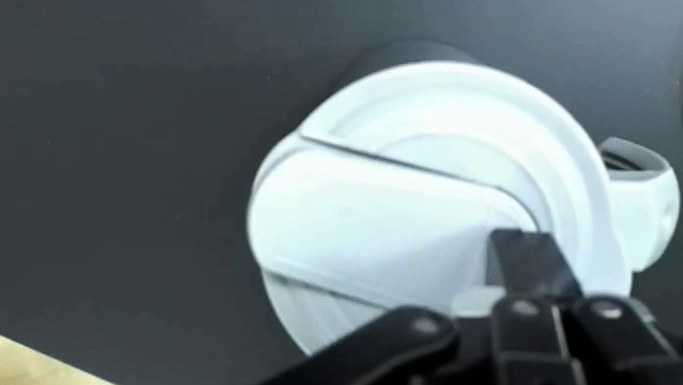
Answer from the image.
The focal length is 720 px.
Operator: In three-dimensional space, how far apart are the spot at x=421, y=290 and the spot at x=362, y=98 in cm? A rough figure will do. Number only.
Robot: 5
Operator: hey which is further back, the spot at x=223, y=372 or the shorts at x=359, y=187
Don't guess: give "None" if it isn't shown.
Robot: None
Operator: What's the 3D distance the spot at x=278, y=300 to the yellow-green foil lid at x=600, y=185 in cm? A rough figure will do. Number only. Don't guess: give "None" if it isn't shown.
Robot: None
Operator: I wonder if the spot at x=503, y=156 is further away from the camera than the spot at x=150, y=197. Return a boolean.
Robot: false
